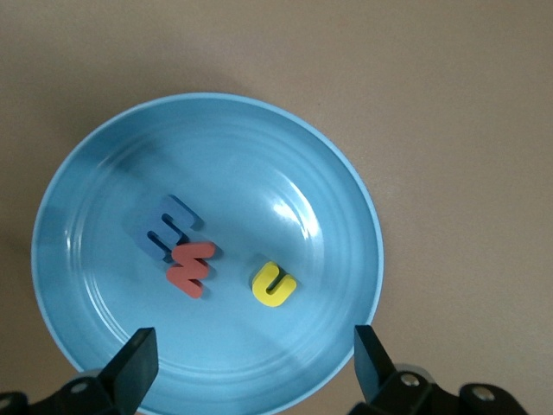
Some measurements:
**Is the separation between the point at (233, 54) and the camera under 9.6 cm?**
no

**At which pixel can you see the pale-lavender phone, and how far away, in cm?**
No pale-lavender phone in view, so I can't say.

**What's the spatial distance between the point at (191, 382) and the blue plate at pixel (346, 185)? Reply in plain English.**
The vector from the point at (191, 382) to the blue plate at pixel (346, 185) has a length of 15.6 cm.

